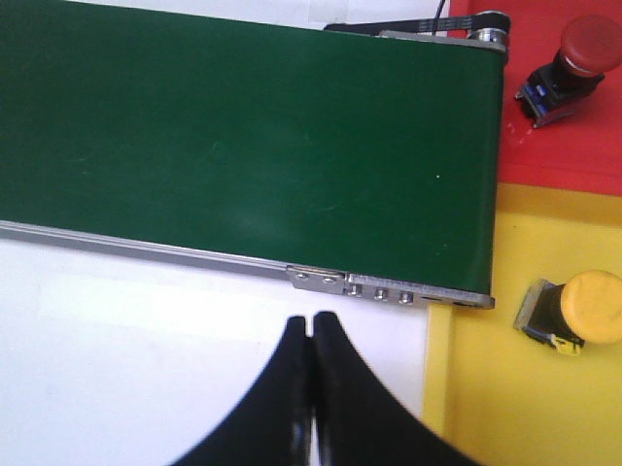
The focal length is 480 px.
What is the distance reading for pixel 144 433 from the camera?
0.307 m

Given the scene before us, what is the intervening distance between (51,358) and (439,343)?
0.831 ft

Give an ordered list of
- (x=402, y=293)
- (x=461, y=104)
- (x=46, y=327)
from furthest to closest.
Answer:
(x=46, y=327), (x=461, y=104), (x=402, y=293)

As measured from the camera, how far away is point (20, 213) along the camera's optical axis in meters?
0.274

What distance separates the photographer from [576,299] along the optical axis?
248mm

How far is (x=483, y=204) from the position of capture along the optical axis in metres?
0.269

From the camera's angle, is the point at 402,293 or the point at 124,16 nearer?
the point at 402,293

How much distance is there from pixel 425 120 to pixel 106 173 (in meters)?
0.189

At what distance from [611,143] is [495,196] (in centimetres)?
14.1

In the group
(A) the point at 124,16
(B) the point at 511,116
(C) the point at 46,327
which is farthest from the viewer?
(B) the point at 511,116

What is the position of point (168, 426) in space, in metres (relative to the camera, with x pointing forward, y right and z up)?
(0.308, -0.089, -0.131)

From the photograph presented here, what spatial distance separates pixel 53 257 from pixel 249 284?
0.460 ft

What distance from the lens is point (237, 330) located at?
0.322m

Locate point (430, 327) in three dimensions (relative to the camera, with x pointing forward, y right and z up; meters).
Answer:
(0.291, 0.074, -0.064)

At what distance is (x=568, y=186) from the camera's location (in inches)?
12.16

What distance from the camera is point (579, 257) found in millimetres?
326

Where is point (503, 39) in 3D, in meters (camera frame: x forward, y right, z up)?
(0.297, 0.121, 0.112)

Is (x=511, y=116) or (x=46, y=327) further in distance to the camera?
(x=511, y=116)

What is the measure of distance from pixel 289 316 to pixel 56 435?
166 millimetres

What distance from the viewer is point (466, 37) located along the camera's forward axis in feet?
0.991

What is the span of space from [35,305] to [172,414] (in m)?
0.122

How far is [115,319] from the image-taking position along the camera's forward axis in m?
0.327
